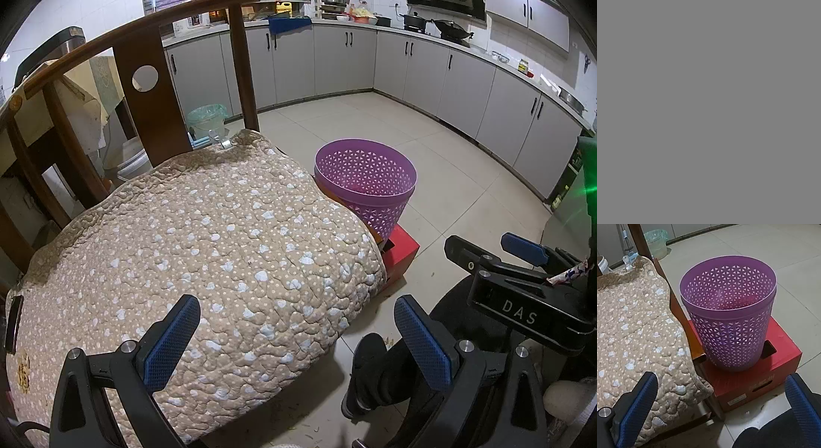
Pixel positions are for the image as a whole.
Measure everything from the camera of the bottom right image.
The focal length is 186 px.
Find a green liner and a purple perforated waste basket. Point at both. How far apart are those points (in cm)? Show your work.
Green liner: pixel (657, 241), depth ≈ 133.3 cm
Purple perforated waste basket: pixel (729, 311), depth ≈ 31.5 cm
Gap in the image plane ≈ 83.1 cm
Depth gap = 133.3 - 31.5 = 101.8 cm
Total distance = √(gap in the image plane² + depth gap²) = √(83.1² + 101.8²) = 131.4 cm
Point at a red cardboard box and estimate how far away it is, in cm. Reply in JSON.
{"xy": [755, 372], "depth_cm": 51.5}
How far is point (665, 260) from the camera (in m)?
1.414
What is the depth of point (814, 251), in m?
1.261
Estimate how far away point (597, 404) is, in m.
0.216
